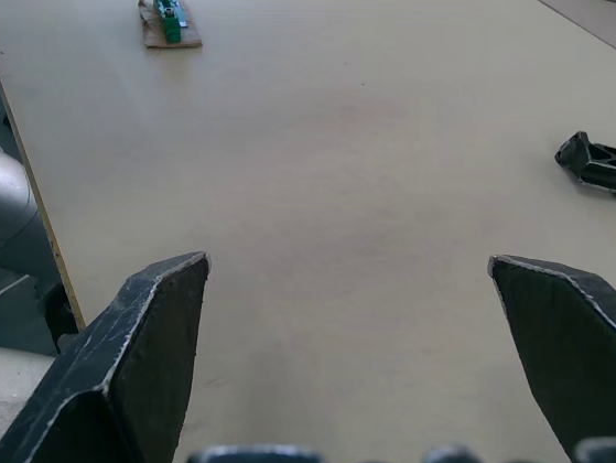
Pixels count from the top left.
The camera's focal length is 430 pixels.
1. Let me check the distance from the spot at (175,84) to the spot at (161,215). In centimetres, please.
Roughly 8.6 centimetres.
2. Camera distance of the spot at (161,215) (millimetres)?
Looks like 171 millimetres.
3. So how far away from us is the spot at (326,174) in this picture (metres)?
The spot at (326,174) sits about 0.194 metres away.
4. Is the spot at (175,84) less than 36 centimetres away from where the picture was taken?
Yes.
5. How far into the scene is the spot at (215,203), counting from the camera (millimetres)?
The spot at (215,203) sits about 178 millimetres away.
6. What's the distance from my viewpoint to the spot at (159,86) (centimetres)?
The camera is 21.9 centimetres from the spot at (159,86).
